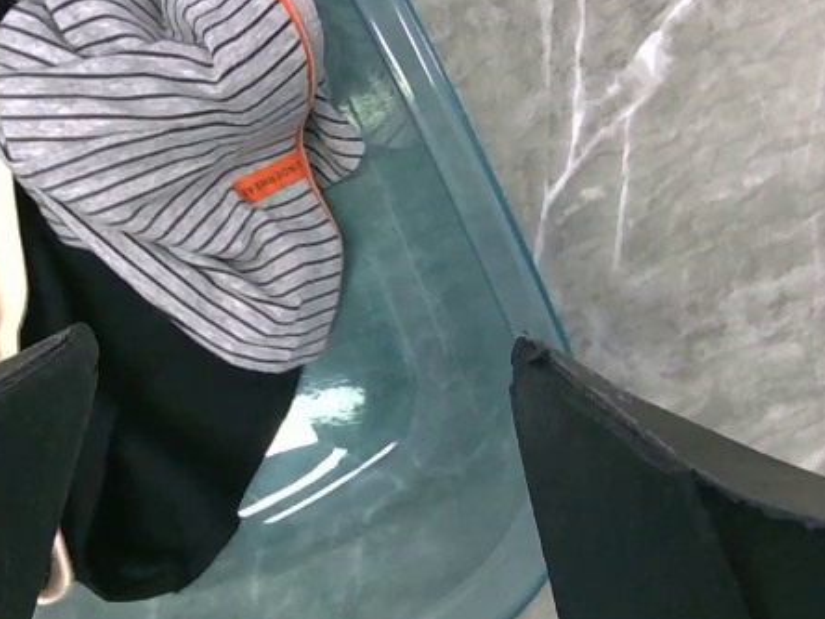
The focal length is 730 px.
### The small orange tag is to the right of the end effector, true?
Nope.

